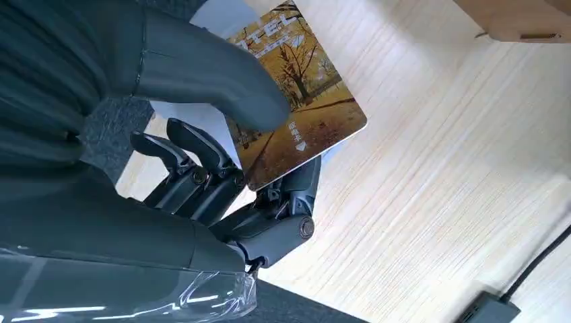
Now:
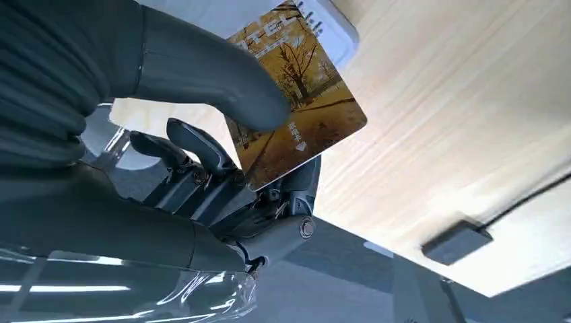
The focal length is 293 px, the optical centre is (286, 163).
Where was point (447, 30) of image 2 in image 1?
[430, 101]
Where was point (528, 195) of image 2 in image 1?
[539, 254]
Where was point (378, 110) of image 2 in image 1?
[380, 179]
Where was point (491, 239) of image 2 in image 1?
[518, 310]
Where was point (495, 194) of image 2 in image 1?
[507, 257]
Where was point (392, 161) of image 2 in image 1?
[401, 231]
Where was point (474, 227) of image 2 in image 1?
[496, 297]
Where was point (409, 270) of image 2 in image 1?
out of view
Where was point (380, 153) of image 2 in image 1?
[388, 223]
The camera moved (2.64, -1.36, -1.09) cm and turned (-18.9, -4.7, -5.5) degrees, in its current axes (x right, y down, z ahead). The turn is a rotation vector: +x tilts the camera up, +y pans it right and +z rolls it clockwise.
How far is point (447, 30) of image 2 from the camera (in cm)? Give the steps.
In image 1: (430, 101)
Lens distortion: small
Corrected for the turn = (430, 101) rotated by (18.9, 4.7, 5.5) degrees = (495, 1)
Shift in x = 495 − 447 = 48 px
Pixels from centre = 495 − 286 = 209 px
Depth = (focal length × move right − pixels from centre × move ahead) / shift = (293 × 2.64 − 209 × (-1.09)) / 48 = (773.52 − (-227.81)) / 48 = 1001.33 / 48 = 20.9 cm
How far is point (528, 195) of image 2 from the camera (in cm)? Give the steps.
In image 1: (539, 254)
Lens distortion: small
Corrected for the turn = (539, 254) rotated by (18.9, 4.7, 5.5) degrees = (561, 183)
Shift in x = 561 − 528 = 33 px
Pixels from centre = 561 − 286 = 275 px
Depth = (focal length × move right − pixels from centre × move ahead) / shift = (293 × 2.64 − 275 × (-1.09)) / 33 = (773.52 − (-299.75)) / 33 = 1073.27 / 33 = 32.5 cm
